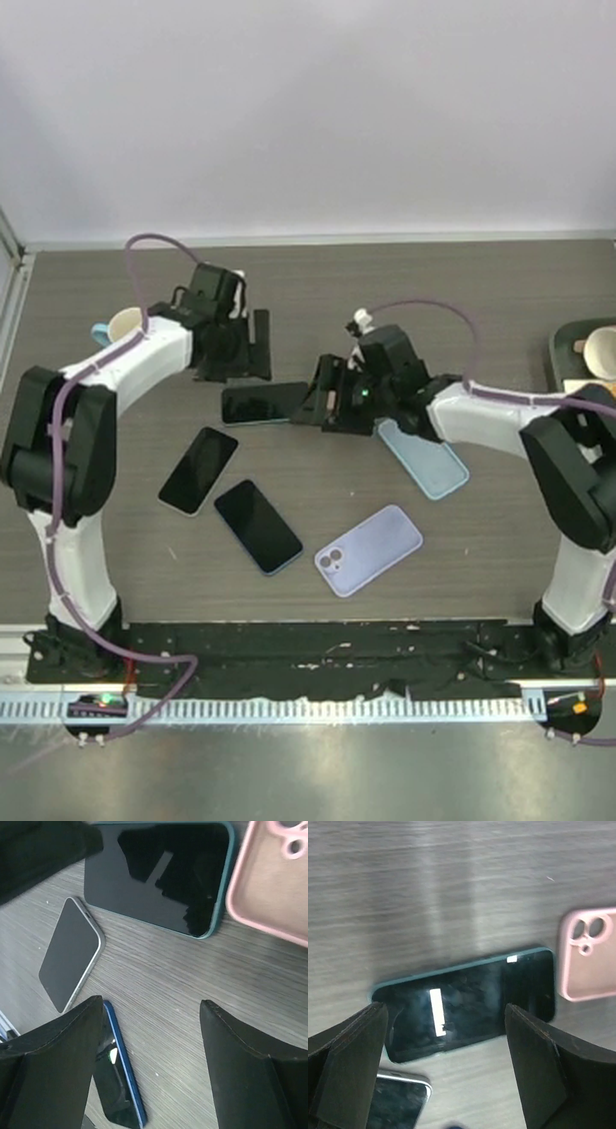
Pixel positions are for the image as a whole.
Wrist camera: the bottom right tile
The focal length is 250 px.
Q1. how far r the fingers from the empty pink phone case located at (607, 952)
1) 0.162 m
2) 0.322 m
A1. 1)

